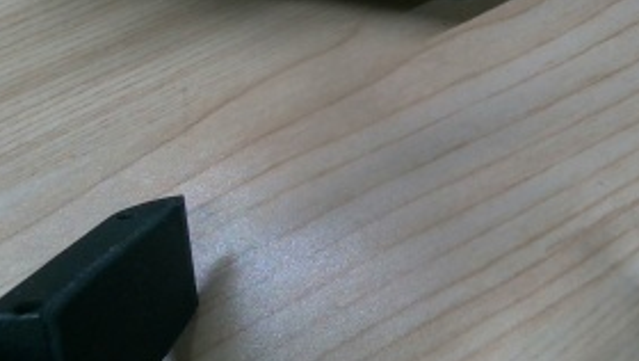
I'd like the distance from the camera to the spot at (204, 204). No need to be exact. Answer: 10 cm
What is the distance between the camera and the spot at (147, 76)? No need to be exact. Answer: 11 cm
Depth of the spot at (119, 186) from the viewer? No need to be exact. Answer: 10 cm
